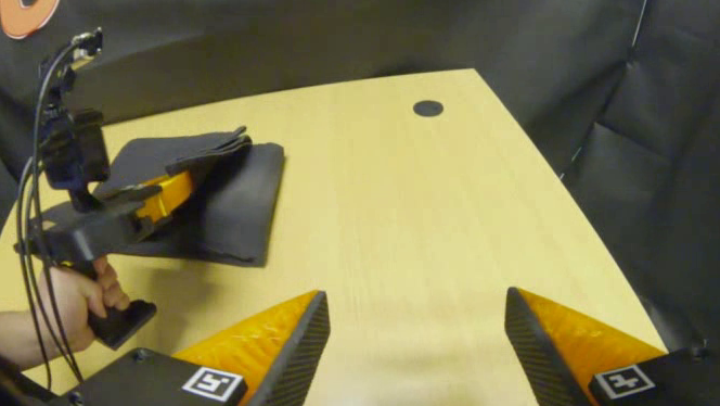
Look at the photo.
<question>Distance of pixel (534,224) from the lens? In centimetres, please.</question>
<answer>38</answer>
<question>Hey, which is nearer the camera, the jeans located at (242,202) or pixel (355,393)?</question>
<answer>pixel (355,393)</answer>
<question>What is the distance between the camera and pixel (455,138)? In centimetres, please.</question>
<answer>52</answer>
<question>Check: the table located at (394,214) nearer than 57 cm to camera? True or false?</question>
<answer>True</answer>
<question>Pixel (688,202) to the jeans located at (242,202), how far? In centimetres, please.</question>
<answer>96</answer>
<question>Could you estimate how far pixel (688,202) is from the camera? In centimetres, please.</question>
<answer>57</answer>
